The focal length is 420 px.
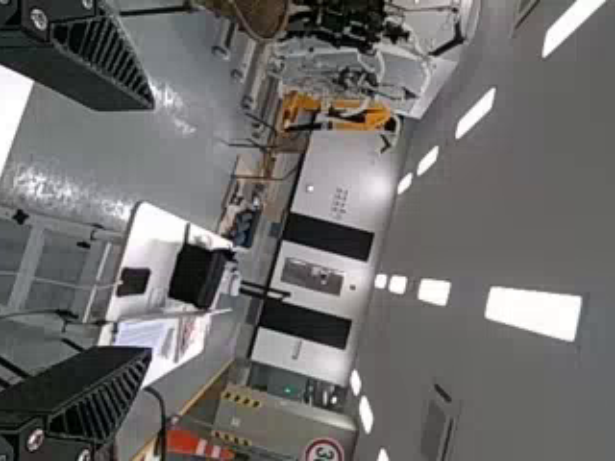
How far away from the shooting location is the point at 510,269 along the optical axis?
10.941 feet

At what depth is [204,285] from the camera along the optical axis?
142.8cm

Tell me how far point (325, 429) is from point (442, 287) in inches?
160.98

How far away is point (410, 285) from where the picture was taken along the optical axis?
6308 mm

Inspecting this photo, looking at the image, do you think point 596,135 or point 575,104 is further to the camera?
point 575,104

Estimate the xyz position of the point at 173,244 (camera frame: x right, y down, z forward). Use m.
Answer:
(-0.447, 0.048, 1.393)

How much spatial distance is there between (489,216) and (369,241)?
509.3cm

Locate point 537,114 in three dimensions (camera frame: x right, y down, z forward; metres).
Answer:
(1.976, -1.003, 3.558)

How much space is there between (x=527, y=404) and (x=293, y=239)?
6705 millimetres

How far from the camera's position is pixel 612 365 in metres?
2.036

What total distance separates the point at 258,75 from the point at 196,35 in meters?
1.626

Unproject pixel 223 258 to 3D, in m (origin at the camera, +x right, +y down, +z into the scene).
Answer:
(-0.306, 0.102, 1.526)

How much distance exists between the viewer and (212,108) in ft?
11.379

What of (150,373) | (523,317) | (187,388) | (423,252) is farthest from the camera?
(423,252)

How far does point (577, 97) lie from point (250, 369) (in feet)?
26.088

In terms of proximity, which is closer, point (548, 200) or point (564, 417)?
point (564, 417)

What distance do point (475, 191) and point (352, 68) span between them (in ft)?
6.234

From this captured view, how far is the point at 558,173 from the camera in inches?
117.90

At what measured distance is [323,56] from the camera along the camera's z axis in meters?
4.114

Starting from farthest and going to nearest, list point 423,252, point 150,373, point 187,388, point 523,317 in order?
point 423,252 > point 187,388 > point 523,317 > point 150,373

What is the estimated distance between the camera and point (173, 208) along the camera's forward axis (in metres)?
3.162

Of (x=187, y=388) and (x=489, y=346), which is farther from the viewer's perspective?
(x=187, y=388)

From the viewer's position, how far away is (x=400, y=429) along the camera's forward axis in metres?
4.994
